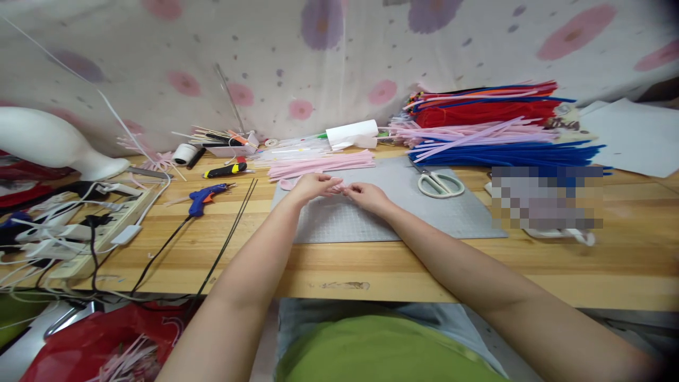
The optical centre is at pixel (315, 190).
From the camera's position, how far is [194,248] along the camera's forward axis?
369 mm

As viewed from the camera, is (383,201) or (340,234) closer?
(383,201)

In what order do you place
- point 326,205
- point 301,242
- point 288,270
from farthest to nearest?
point 326,205 → point 301,242 → point 288,270

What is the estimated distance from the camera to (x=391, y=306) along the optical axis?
1.069ft

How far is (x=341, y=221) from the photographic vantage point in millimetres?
359

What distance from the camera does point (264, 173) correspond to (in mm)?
518

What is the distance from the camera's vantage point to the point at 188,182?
55.0 centimetres

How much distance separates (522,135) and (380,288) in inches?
22.41

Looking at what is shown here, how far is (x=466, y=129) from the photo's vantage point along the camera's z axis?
42.4 centimetres

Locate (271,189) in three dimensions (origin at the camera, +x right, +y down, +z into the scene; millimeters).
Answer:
(-122, -4, 465)

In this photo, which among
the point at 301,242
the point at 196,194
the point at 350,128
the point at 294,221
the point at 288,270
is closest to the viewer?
the point at 294,221

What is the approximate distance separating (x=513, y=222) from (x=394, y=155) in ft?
1.033

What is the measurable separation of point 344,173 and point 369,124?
213 mm

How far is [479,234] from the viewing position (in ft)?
1.010

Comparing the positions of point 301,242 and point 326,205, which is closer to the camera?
point 301,242

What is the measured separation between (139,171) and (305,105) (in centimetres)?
67.7

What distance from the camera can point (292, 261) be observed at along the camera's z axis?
1.049 feet

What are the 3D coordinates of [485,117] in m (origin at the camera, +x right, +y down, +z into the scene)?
(0.421, -0.238, 0.415)

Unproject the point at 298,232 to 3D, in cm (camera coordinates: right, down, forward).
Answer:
(-3.5, 11.8, 35.8)

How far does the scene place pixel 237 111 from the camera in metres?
0.496

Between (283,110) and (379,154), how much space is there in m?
0.344

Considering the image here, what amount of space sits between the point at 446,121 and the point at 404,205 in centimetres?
31.2
